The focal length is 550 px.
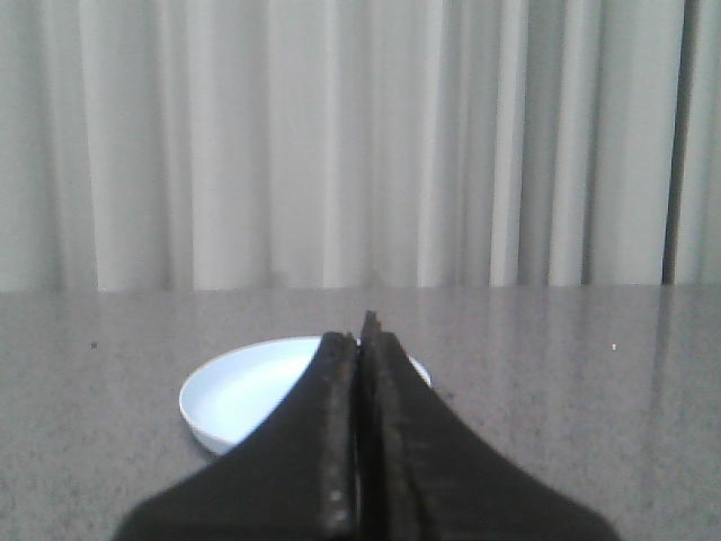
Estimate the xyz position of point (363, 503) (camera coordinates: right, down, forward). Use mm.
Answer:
(0, 44, 94)

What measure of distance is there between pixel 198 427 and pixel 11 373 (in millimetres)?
245

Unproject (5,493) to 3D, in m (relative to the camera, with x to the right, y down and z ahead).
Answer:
(-0.203, 0.141, 0.315)

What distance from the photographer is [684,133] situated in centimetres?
76.1

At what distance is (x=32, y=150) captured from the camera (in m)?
0.734

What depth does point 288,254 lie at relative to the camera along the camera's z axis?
77.5 centimetres

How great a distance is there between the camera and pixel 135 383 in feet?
1.525

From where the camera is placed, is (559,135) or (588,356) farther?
(559,135)

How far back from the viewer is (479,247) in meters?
0.787

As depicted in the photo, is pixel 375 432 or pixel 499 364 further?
pixel 499 364

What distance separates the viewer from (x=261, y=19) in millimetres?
730

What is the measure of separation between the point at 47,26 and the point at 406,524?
0.836 metres

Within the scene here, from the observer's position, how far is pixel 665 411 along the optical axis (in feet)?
1.337

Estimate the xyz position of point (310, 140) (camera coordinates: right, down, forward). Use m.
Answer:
(-0.069, -0.141, 0.743)

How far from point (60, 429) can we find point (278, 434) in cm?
38.3

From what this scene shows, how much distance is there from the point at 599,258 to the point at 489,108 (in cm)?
27.4

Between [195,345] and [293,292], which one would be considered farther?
[293,292]

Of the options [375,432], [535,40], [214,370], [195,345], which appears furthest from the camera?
[535,40]

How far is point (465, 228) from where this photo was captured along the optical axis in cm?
78.5

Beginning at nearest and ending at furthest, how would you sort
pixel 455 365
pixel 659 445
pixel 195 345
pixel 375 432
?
pixel 375 432 → pixel 659 445 → pixel 455 365 → pixel 195 345

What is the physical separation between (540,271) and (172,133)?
547mm

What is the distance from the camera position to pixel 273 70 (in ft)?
2.421

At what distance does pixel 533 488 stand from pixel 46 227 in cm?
82.1
